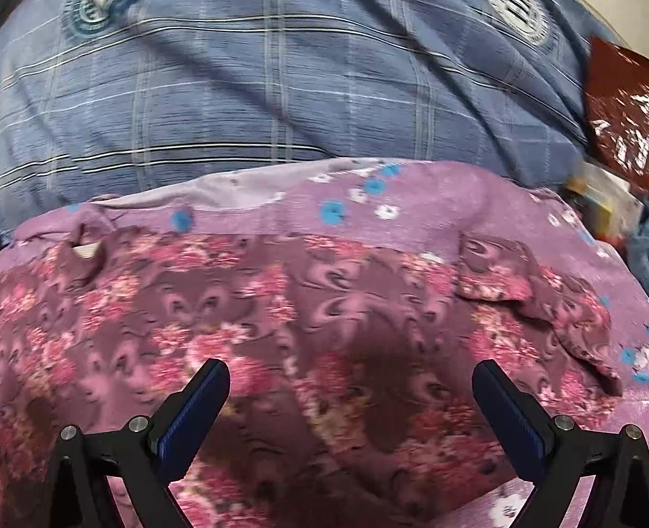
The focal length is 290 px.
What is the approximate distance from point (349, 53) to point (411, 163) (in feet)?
0.43

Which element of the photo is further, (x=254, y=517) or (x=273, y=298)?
(x=273, y=298)

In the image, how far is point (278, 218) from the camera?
24.4cm

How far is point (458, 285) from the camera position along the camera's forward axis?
7.58 inches

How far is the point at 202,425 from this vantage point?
8.0 centimetres

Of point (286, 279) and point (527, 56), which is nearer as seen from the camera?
point (286, 279)

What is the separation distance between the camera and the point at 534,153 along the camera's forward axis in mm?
298

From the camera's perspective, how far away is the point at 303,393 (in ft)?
0.45

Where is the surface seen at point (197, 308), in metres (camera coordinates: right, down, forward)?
(-0.078, 0.026, 0.166)

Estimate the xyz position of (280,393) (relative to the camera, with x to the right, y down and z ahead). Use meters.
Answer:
(-0.023, 0.064, 0.136)

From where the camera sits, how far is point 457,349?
0.16m

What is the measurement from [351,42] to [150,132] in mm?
217

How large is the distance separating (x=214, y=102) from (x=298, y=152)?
10.0cm

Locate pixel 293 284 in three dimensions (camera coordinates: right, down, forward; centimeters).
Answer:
(-1.9, 1.3, 17.9)

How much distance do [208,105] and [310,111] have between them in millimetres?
101

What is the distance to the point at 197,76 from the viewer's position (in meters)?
0.22

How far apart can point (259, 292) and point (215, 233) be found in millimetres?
102

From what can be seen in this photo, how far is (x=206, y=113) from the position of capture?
24.3 cm

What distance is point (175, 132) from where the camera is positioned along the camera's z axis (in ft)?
0.80

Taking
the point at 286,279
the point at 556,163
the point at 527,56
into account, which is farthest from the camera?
the point at 556,163

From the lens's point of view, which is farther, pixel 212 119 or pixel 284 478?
pixel 212 119

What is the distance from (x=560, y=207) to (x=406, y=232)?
23.7 centimetres

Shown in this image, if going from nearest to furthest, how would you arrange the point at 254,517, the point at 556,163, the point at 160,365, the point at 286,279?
1. the point at 254,517
2. the point at 160,365
3. the point at 286,279
4. the point at 556,163
